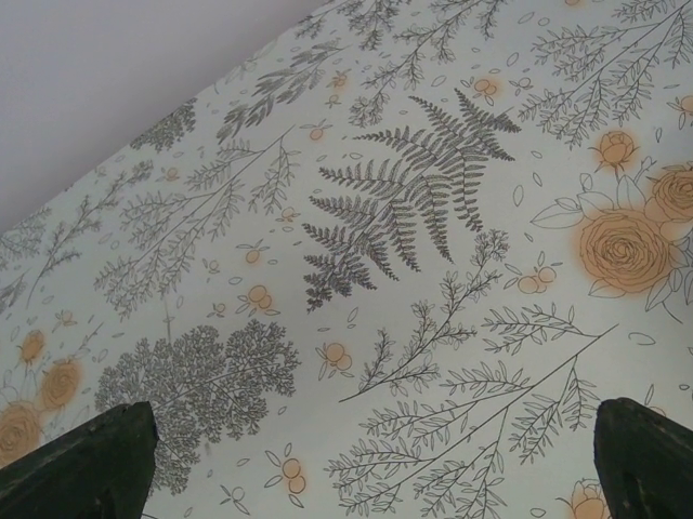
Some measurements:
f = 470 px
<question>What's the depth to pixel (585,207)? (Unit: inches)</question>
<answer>The depth is 9.2 inches.</answer>
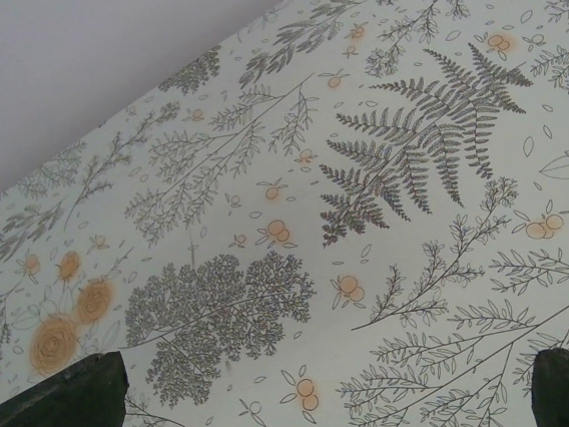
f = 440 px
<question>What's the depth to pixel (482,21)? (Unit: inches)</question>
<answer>The depth is 10.6 inches.</answer>
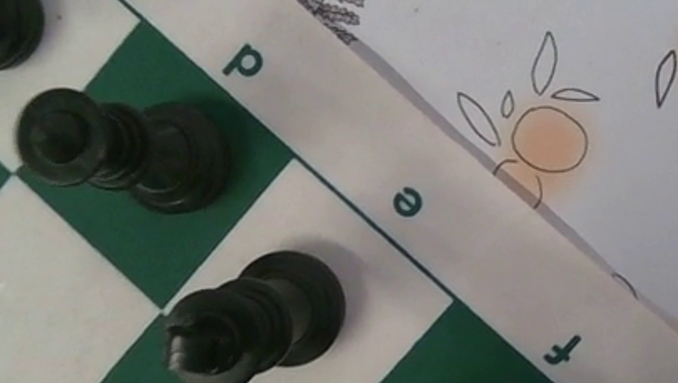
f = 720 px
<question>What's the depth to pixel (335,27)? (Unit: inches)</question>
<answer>The depth is 5.1 inches.</answer>
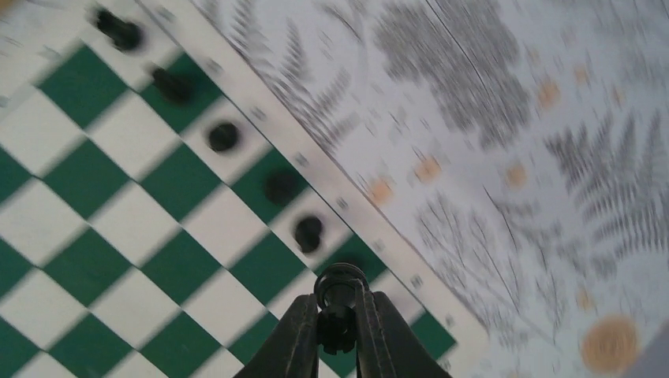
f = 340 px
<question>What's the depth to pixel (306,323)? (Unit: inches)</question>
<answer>The depth is 2.9 inches.</answer>
